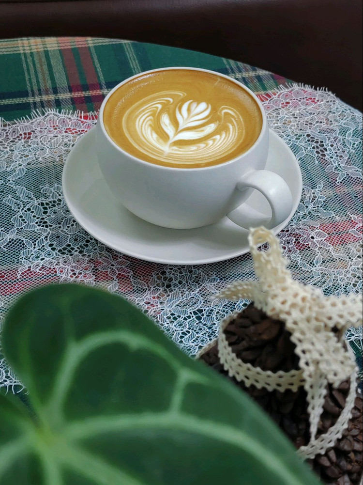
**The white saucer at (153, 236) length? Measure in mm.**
About 147 millimeters.

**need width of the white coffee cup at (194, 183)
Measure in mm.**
About 98 millimeters.

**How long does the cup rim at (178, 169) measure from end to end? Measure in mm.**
About 108 millimeters.

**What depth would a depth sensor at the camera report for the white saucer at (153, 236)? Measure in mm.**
About 539 millimeters.

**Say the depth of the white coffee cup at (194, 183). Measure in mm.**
About 499 millimeters.

